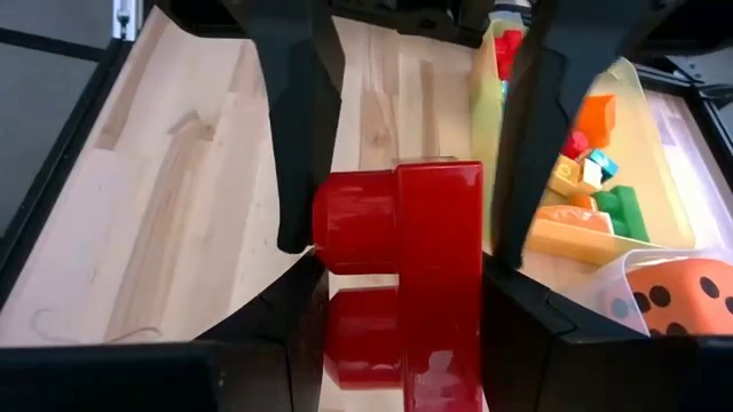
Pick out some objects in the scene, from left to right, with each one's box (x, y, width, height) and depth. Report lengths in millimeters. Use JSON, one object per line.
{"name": "yellow plastic bin", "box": [470, 21, 225, 245], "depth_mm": 415}
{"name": "clear plastic container", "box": [559, 248, 174, 87], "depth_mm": 281}
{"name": "orange toy block", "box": [568, 193, 30, 19], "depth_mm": 372}
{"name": "green toy block", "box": [593, 185, 56, 58], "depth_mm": 374}
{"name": "orange dice", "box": [628, 259, 105, 77], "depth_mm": 271}

